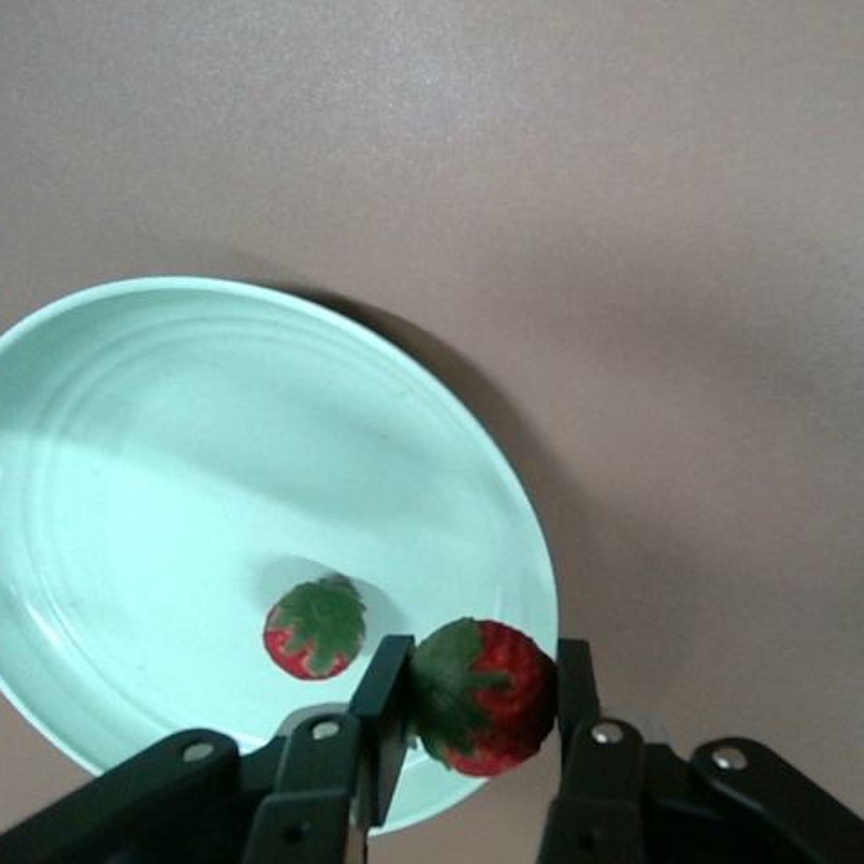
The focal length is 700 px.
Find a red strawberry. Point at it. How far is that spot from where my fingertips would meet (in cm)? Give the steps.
Where the fingertips would meet: at (483, 703), depth ~ 16.4 cm
Red strawberry: at (315, 629), depth ~ 21.1 cm
Forward = object depth - fingertip depth = 21.1 - 16.4 = 4.7 cm
Right of the fingertips ~ -5.4 cm
Down from the fingertips ~ -0.5 cm
Straight-line distance = sqrt(forward**2 + right**2 + down**2) = sqrt(4.7**2 + (-5.4)**2 + (-0.5)**2) = 7.2 cm
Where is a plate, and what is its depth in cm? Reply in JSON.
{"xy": [175, 449], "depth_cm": 22.4}
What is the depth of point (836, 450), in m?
0.207
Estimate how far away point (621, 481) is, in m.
0.216
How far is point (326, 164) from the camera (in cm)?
19.2
